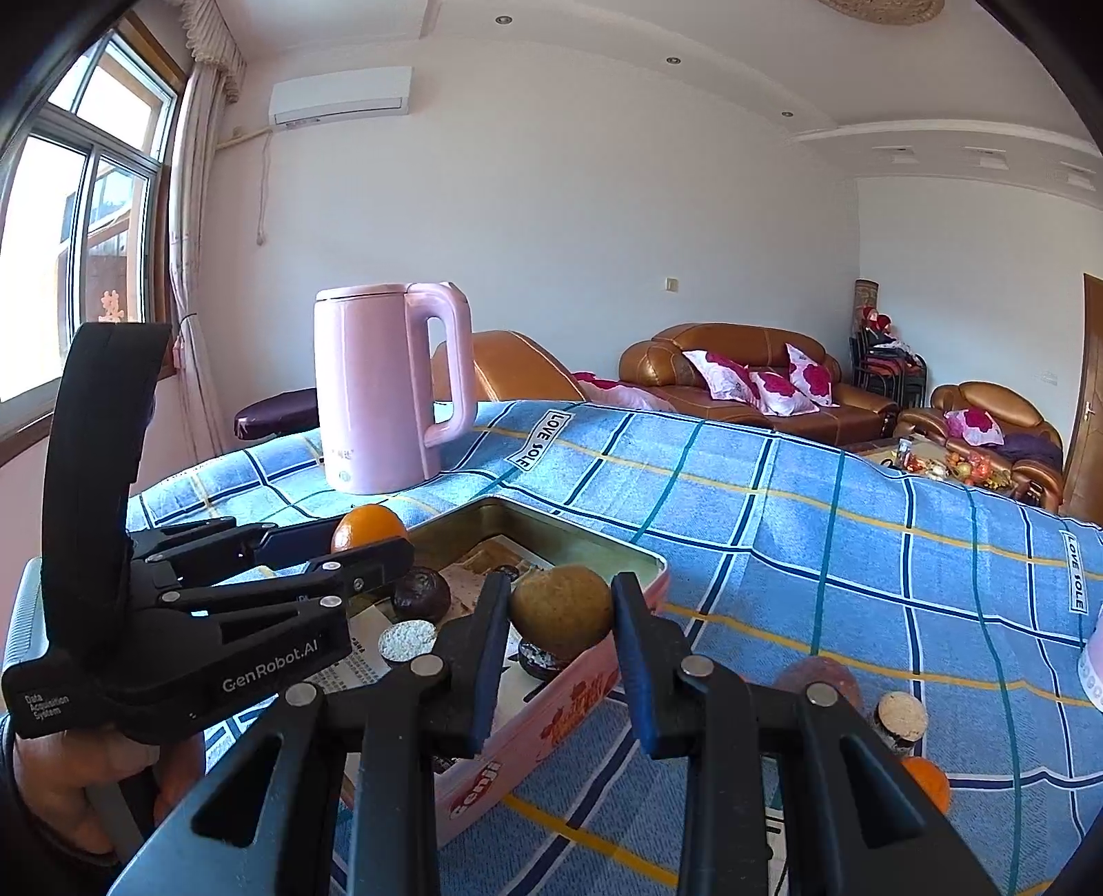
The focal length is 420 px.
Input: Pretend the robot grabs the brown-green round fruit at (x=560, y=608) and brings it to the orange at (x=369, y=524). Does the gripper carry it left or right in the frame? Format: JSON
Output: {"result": "left"}
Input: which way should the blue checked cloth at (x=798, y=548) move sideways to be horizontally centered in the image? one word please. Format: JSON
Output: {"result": "left"}
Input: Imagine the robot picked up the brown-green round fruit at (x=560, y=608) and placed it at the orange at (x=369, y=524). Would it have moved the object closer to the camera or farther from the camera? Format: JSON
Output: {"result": "farther"}
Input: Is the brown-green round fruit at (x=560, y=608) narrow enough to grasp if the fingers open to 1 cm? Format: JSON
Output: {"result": false}
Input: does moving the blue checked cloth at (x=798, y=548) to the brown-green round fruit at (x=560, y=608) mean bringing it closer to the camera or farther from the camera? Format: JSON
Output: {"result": "closer"}
